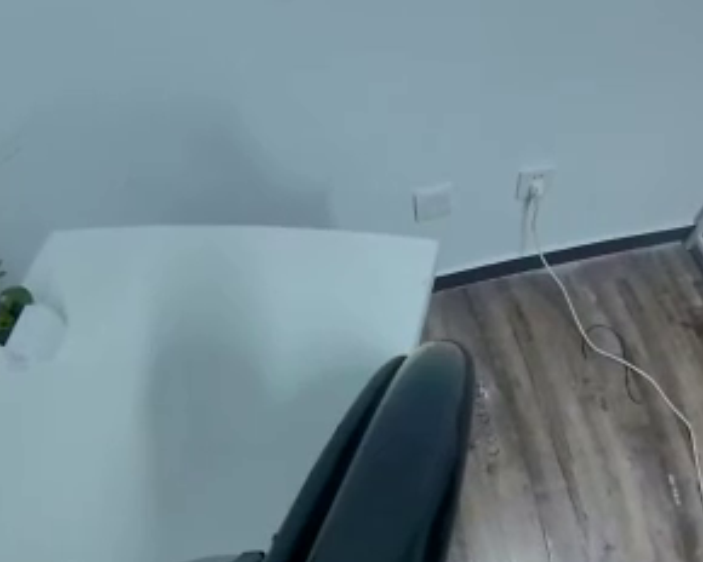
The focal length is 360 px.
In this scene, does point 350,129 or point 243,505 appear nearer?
point 243,505

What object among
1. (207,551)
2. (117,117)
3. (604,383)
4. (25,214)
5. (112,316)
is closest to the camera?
(207,551)

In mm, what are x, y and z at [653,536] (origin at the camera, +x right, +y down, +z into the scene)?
(826, 609, 653)

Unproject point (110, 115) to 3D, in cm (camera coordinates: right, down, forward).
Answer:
(-40.2, -30.7, 55.9)

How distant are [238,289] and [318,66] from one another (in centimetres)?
44.3

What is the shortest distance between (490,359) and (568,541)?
545mm

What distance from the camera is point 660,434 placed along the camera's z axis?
2.622ft

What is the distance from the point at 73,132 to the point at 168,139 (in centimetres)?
17.2

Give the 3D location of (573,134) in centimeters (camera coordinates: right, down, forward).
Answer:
(48.7, -34.5, 76.5)

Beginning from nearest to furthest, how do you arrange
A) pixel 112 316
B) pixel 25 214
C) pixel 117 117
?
pixel 112 316 < pixel 117 117 < pixel 25 214

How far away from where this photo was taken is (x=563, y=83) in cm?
66.5

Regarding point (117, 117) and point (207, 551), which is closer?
point (207, 551)

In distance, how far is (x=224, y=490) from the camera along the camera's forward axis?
23.3 centimetres

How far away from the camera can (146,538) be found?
0.217 m

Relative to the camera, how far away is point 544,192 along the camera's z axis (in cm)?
90.3

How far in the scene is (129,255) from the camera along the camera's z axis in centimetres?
42.1

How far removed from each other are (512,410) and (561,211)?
1.854 feet

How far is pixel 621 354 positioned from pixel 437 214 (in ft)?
2.276

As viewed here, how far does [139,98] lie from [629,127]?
998mm

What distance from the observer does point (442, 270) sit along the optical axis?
1100 mm

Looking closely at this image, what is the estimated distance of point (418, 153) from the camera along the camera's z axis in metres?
0.766

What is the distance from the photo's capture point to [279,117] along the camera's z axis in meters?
0.650
